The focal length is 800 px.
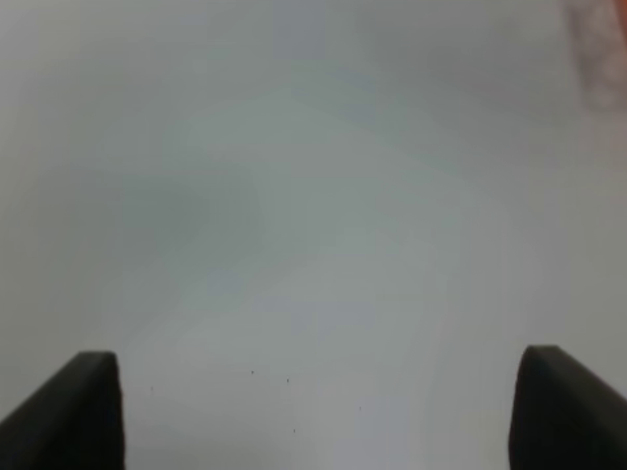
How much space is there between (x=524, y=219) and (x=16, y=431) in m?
0.325

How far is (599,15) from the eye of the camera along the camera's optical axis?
0.464 metres

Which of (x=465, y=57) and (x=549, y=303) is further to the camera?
(x=465, y=57)

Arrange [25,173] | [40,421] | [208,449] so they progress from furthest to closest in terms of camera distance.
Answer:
[25,173] → [208,449] → [40,421]

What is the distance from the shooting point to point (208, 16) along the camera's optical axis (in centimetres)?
45.0

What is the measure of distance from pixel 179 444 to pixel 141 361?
0.133 feet

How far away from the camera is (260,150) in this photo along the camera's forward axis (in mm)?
408

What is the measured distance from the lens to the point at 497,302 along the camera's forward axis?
373 mm

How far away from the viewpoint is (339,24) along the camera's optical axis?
1.483 ft

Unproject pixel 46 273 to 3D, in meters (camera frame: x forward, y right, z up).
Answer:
(0.370, -0.123, -0.018)

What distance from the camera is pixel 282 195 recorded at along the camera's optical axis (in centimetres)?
39.6

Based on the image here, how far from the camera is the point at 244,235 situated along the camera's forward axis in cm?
38.4

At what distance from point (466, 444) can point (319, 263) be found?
103 millimetres

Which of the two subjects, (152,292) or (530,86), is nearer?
(152,292)

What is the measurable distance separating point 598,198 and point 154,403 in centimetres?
23.6

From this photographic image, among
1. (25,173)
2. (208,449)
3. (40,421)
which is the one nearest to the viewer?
(40,421)

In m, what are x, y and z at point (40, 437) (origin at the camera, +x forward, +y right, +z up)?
(0.108, -0.037, -0.027)

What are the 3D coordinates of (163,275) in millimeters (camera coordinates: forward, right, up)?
(372, -70, -19)

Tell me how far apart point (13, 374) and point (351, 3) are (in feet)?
0.888

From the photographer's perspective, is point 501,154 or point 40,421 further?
point 501,154

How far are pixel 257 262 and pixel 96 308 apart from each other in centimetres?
7.6

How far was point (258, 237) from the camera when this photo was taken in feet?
1.259

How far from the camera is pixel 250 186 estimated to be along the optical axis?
397 mm
